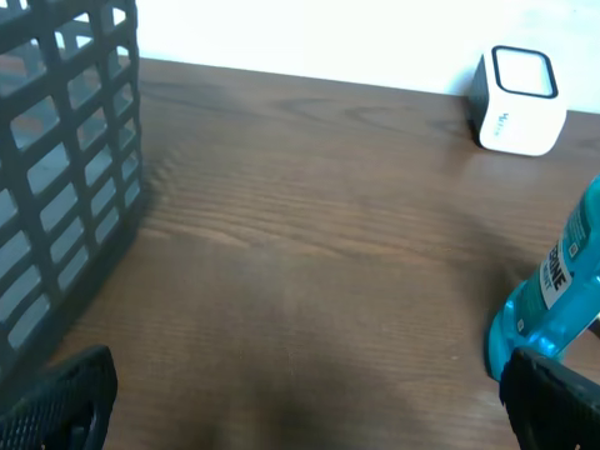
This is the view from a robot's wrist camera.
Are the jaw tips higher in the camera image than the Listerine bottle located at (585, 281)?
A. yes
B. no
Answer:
B. no
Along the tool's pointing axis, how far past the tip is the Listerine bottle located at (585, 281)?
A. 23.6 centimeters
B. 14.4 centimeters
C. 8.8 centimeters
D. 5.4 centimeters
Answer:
C. 8.8 centimeters
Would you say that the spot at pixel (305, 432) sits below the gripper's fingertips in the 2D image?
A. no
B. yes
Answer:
B. yes
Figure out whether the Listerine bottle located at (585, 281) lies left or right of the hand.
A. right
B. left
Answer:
A. right
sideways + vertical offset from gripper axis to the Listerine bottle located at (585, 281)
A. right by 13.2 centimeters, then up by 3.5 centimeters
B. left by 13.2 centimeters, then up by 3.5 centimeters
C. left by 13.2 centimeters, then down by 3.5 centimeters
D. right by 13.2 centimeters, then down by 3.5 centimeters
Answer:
D. right by 13.2 centimeters, then down by 3.5 centimeters
